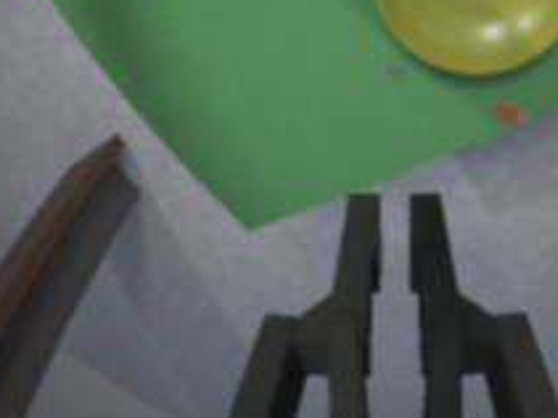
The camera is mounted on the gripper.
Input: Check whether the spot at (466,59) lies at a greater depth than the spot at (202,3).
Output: no
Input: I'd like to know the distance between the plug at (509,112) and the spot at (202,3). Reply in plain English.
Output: The Euclidean distance from the plug at (509,112) to the spot at (202,3) measures 35.4 centimeters.
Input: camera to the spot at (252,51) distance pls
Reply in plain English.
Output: The spot at (252,51) appears at a camera distance of 47.1 centimeters.
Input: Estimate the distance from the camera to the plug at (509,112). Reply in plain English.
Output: The z-distance from the camera to the plug at (509,112) is 43.9 centimeters.
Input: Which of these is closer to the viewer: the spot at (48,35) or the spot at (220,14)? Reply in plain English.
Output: Of the spot at (48,35) and the spot at (220,14), the lower depth value goes to the spot at (220,14).
